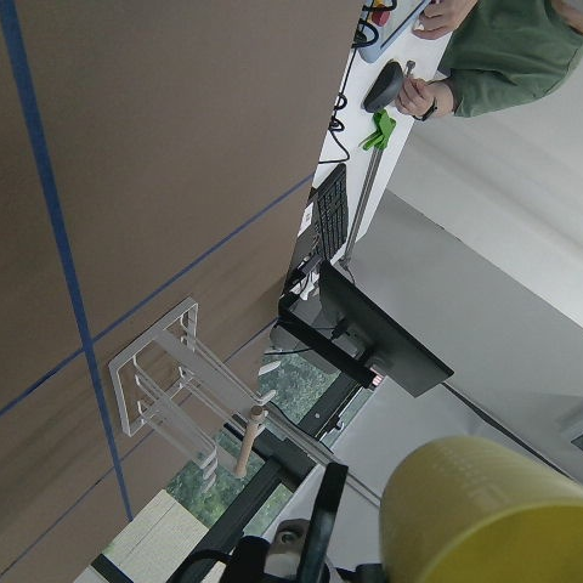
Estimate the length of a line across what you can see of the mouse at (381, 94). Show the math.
True size ~ 10.3 cm
Endpoints: (371, 112), (400, 64)
Size in pixels = sqrt((400 - 371)**2 + (112 - 64)**2) = 56 px
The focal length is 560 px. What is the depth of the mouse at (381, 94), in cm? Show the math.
Distance = focal length * true size / size in pixels = 560 * 10.3 / 56 = 103.0 cm
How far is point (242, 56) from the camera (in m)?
0.493
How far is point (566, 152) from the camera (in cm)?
262.7
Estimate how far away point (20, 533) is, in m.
0.747
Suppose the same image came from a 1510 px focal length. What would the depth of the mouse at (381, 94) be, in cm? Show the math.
Distance = focal length * true size / size in pixels = 1510 * 10.3 / 56 = 277.7 cm
